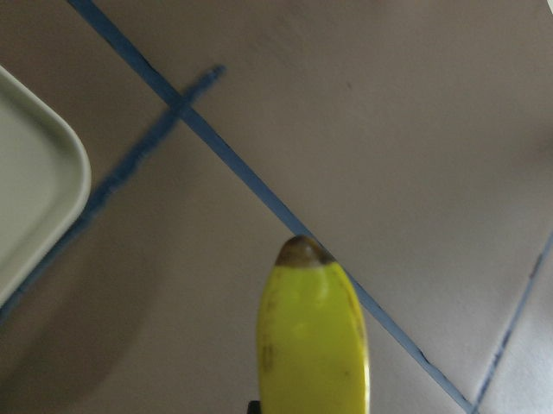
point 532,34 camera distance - 43.3 centimeters
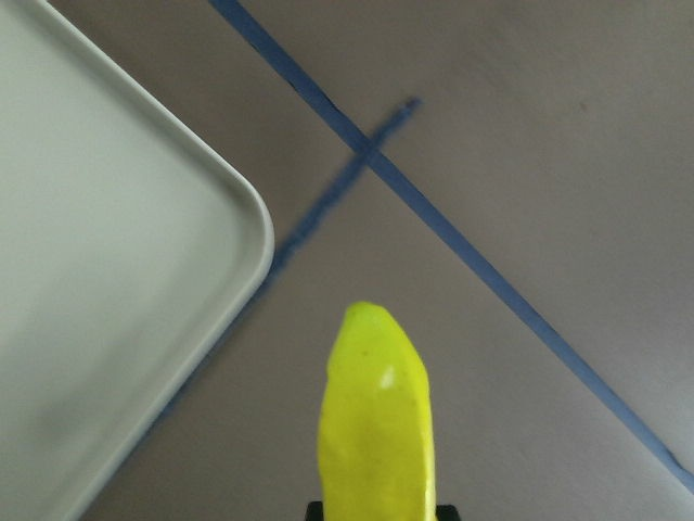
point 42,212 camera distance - 22.4 centimeters
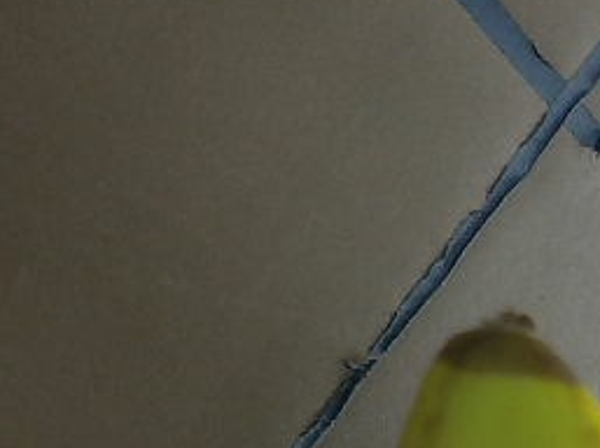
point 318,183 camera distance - 32.0 centimeters
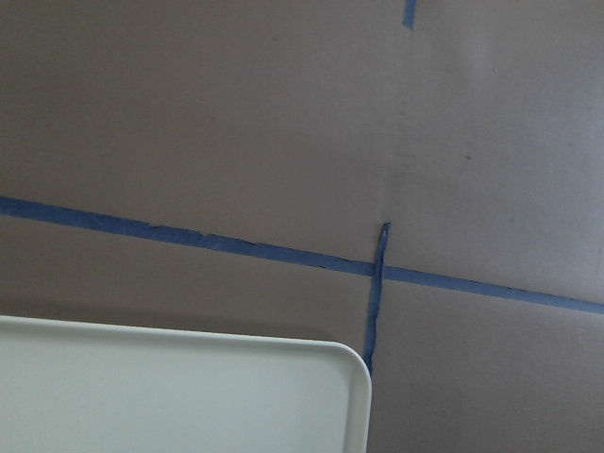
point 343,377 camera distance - 30.8 centimeters
